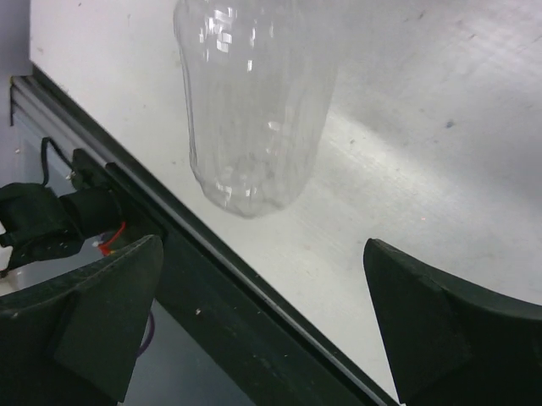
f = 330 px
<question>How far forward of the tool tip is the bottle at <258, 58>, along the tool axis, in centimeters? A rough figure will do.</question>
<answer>That'd be 19 cm.</answer>
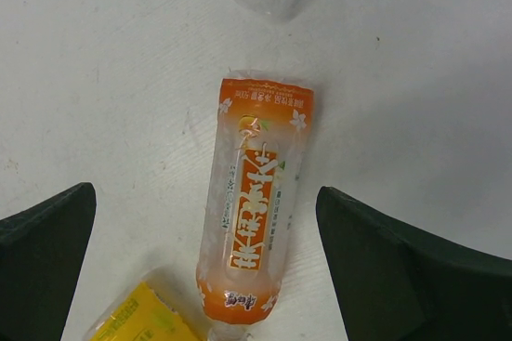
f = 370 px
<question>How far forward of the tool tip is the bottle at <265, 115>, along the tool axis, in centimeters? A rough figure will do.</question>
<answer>That'd be 8 cm.</answer>
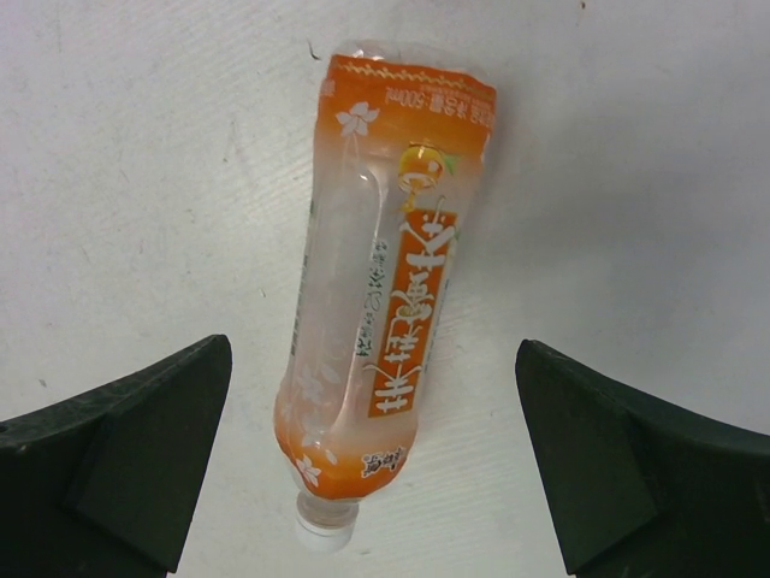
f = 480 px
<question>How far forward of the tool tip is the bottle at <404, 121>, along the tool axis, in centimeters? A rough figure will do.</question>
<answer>That'd be 5 cm.</answer>
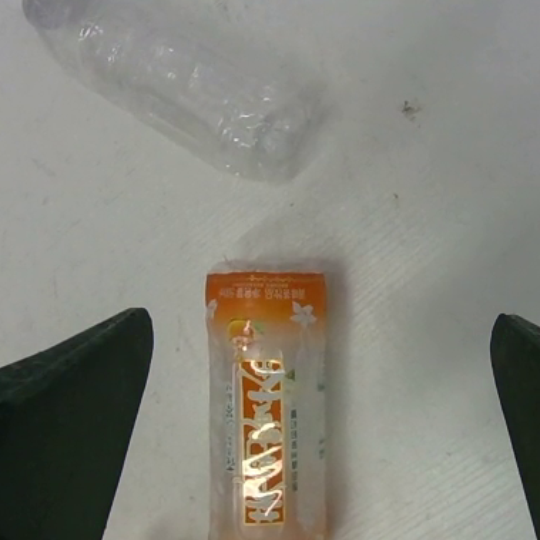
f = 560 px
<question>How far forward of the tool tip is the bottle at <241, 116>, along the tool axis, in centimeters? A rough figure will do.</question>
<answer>That'd be 21 cm.</answer>
